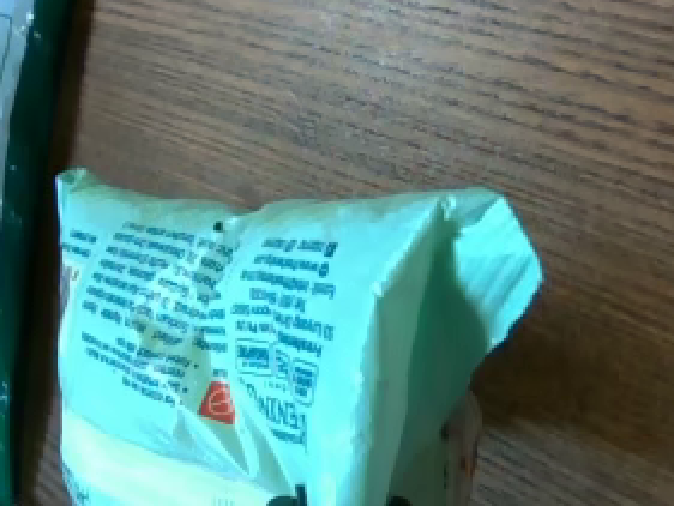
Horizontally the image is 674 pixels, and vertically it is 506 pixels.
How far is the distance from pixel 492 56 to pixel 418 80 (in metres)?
0.016

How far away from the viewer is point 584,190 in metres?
0.140

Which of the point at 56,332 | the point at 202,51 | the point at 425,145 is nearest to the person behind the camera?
the point at 425,145

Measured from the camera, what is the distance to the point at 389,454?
0.086 metres

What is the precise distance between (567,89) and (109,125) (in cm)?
12.4

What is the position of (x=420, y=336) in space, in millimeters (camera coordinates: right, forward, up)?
(10, 94, -10)

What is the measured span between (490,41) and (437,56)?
0.011 meters

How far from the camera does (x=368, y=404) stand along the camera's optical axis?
0.086 m

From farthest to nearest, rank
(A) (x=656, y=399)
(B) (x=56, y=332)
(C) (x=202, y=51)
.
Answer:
(B) (x=56, y=332)
(C) (x=202, y=51)
(A) (x=656, y=399)

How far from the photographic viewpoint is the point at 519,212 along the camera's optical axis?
147 millimetres

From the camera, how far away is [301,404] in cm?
9.3

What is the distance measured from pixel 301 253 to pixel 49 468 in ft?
0.561

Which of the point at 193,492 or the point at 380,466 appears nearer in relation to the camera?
the point at 380,466

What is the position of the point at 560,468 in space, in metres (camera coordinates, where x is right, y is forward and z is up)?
(0.042, 0.146, -0.041)

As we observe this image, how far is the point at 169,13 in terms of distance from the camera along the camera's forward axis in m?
0.194

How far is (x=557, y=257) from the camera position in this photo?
0.143m

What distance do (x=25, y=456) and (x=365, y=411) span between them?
0.627 ft

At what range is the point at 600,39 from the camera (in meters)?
0.137

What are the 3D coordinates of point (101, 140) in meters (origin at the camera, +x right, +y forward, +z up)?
(-0.064, 0.212, 0.031)

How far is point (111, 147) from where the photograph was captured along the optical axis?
0.689 feet

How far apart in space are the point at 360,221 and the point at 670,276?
64 millimetres

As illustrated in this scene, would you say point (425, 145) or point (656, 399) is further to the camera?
point (425, 145)
